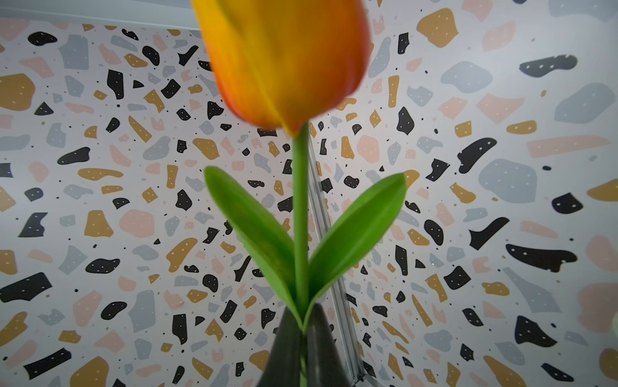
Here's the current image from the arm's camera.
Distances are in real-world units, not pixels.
A straight line from the spot at pixel (148, 25) to the spot at pixel (250, 314) would be 67 centimetres long.
The depth at the spot at pixel (483, 262) is 33 centimetres.
From the viewpoint, the spot at pixel (250, 314) is farther than the spot at pixel (405, 116) by approximately 15 centimetres.
Relative to the spot at pixel (465, 253), the spot at pixel (148, 25) is further back by 15 centimetres.
The distance from the spot at pixel (379, 112) to the spot at pixel (465, 253) is 27 centimetres.
The spot at pixel (379, 112) sits 42 centimetres from the camera.
